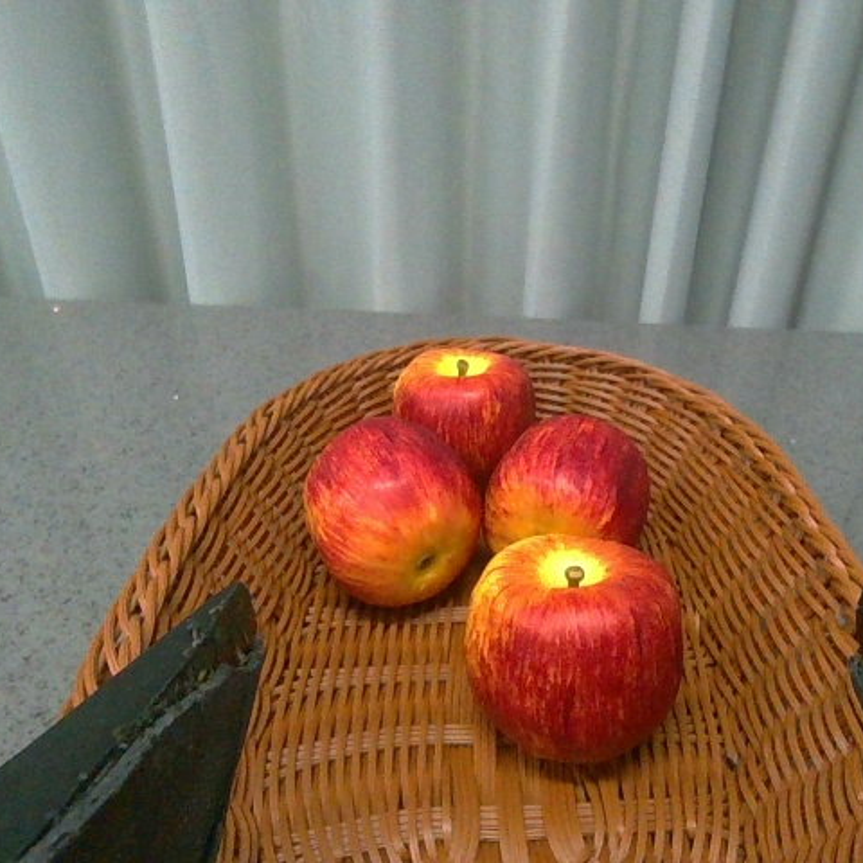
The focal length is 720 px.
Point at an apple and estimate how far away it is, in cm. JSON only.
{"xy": [394, 504], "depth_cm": 26.4}
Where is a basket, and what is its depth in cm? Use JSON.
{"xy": [374, 759], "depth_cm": 23.5}
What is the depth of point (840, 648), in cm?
22.4
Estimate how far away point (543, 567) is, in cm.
22.4
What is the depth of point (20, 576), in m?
0.318
